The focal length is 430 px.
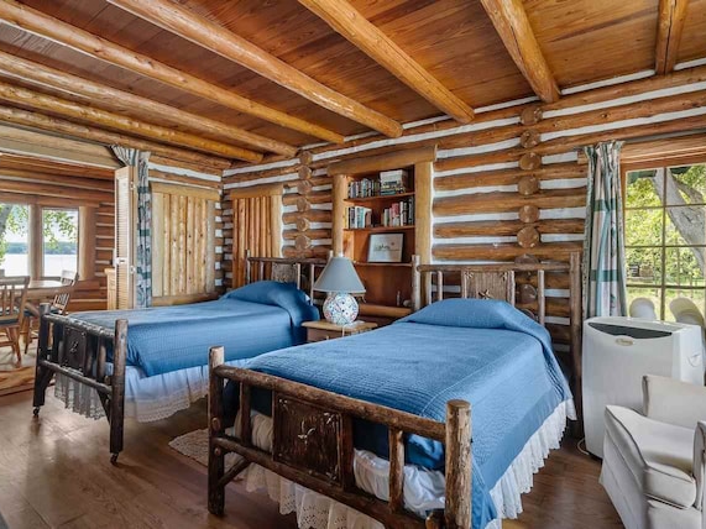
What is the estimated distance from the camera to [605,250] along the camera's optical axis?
3218 mm

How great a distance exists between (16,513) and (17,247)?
7.01 metres

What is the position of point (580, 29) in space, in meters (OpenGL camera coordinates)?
(1.35, 1.40, -2.64)

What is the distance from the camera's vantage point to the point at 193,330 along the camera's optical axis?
340 cm

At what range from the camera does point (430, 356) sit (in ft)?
7.65

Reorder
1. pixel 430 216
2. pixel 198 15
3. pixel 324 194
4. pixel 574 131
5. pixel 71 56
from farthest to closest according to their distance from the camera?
pixel 324 194, pixel 430 216, pixel 574 131, pixel 71 56, pixel 198 15

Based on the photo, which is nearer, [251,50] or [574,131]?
[251,50]

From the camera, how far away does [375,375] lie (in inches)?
77.2

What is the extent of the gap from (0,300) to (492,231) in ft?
18.2

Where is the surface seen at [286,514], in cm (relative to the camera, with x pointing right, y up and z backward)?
(-34, -127, -218)

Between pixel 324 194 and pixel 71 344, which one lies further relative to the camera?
pixel 324 194

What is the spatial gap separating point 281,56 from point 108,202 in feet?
22.0

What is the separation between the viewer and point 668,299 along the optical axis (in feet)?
10.8

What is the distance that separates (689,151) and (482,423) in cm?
276

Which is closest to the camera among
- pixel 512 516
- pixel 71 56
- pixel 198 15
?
pixel 512 516

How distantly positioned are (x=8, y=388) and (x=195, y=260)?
7.82 ft

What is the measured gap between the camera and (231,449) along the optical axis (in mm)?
2122

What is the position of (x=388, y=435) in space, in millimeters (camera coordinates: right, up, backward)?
(135, -653, -1654)

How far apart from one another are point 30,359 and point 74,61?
4232 mm

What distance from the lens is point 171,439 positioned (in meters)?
3.14

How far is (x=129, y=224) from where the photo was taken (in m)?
4.76

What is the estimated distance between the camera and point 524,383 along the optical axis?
7.87 feet

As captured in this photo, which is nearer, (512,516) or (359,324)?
(512,516)
